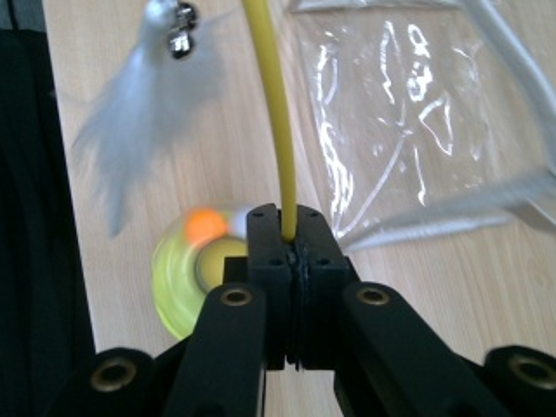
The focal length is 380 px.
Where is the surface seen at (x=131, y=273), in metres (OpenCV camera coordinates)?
(-0.119, 0.053, 0.298)

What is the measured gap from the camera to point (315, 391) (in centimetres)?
32.4

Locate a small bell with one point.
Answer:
(179, 18)

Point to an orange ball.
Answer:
(204, 225)

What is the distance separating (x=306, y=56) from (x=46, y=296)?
34.2 centimetres

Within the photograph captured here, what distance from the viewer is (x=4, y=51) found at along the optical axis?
36.8 centimetres

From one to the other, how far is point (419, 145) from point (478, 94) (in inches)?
3.77

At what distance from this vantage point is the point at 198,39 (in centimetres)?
34.5

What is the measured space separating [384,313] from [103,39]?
1.152 feet

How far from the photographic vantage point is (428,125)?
39.0 centimetres

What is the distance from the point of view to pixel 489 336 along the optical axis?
0.371 m

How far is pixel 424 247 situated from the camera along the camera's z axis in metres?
0.370

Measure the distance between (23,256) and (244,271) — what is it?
345 mm

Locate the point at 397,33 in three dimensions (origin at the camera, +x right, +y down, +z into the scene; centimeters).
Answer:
(12.3, -18.1, 40.0)

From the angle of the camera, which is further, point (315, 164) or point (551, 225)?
point (551, 225)

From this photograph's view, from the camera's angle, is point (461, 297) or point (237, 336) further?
point (461, 297)

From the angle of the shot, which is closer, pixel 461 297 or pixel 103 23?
pixel 103 23

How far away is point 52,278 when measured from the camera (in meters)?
0.352

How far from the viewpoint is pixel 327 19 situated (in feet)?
1.254

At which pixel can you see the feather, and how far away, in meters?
(136, 112), 0.319 meters
